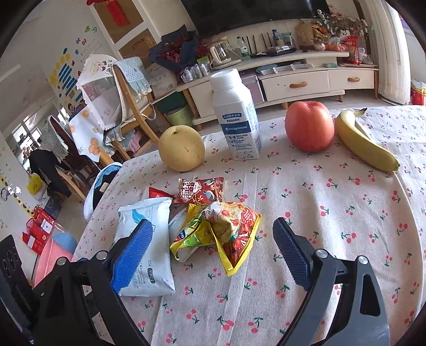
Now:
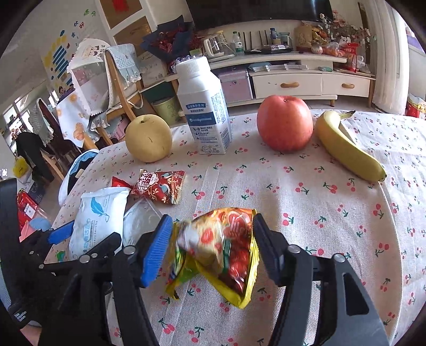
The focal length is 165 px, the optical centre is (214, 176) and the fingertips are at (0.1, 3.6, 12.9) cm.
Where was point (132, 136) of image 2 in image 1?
[167, 147]
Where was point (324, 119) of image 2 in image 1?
[341, 119]
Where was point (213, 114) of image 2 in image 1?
[249, 123]
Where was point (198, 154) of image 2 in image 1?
[233, 160]
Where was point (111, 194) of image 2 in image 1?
[153, 204]
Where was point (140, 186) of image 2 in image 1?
[184, 194]
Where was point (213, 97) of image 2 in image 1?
[247, 107]
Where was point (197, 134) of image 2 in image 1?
[233, 142]
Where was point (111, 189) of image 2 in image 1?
[151, 200]
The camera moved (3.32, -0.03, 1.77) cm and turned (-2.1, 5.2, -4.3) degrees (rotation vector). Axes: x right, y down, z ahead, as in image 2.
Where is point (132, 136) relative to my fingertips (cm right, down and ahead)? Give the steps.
Same point in image 1: (167, 147)
Lens distortion: too large to triangulate
Depth by eye ≈ 23.3 cm
Right of the camera ≈ -13.0 cm
Down from the camera ≈ -6.3 cm
From the fingertips = (right, down, depth) − fingertips = (-13.0, -6.3, 23.3) − (0.1, 3.6, 12.9) = (-13.1, -9.9, 10.4) cm
Between the fingers? no
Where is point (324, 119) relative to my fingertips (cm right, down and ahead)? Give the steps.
Same point in image 1: (341, 119)
Lens distortion: too large to triangulate
Depth by eye ≈ 18.2 cm
Right of the camera ≈ 15.4 cm
Down from the camera ≈ -8.0 cm
From the fingertips = (right, down, depth) − fingertips = (15.4, -8.0, 18.2) − (0.1, 3.6, 12.9) = (15.3, -11.6, 5.3) cm
Between the fingers? no
